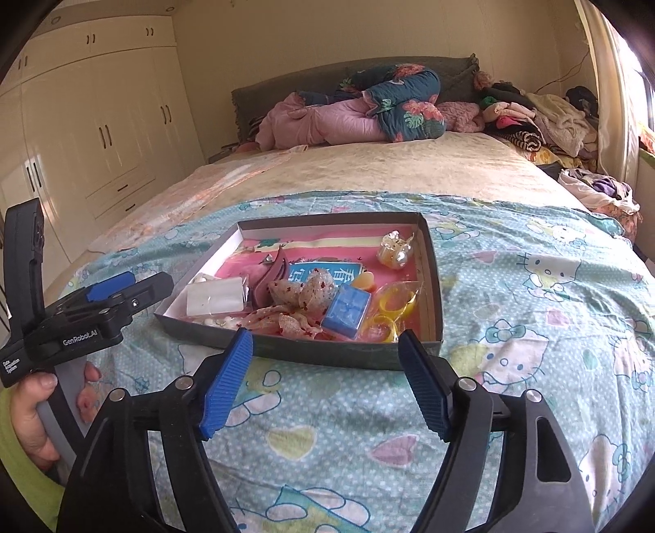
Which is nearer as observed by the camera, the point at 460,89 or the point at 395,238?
the point at 395,238

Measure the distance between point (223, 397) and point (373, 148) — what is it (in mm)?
1078

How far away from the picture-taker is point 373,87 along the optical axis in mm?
1031

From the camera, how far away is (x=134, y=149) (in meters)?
1.68

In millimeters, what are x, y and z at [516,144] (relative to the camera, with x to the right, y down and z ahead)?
(1121, -725, 1014)

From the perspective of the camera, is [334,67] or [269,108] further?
[269,108]

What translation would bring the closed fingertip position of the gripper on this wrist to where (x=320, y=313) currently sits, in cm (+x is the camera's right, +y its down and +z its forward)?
(-0.5, 0.4, 9.4)

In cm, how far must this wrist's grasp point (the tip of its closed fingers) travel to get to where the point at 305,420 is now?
9.1

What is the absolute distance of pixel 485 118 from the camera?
1177 millimetres

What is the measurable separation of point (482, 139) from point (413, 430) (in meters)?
1.37

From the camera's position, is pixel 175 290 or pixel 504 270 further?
pixel 175 290

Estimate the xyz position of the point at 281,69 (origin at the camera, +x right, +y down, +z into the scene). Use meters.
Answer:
(-0.413, -1.866, 1.784)

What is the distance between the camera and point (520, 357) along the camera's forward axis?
156 mm

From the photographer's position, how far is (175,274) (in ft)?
1.27

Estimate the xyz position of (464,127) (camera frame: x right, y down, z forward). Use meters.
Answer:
(0.865, -0.873, 1.200)

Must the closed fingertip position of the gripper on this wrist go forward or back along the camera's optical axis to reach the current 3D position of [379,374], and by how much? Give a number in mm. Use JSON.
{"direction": "forward", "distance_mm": 60}

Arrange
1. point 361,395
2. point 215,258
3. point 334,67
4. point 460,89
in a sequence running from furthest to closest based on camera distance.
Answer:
1. point 334,67
2. point 460,89
3. point 215,258
4. point 361,395

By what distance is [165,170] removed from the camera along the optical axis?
2096 millimetres

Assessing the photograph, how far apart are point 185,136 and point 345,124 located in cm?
221.5

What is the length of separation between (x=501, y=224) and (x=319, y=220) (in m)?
0.30

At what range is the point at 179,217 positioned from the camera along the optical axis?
682 mm

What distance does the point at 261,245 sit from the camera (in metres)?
0.41

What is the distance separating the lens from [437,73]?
1.33 metres

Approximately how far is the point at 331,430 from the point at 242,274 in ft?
0.65

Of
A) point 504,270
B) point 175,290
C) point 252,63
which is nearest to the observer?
point 504,270

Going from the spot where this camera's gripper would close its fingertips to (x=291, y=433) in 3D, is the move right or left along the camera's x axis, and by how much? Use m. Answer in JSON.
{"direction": "left", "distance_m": 0.027}

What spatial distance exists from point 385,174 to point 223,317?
53.7 cm
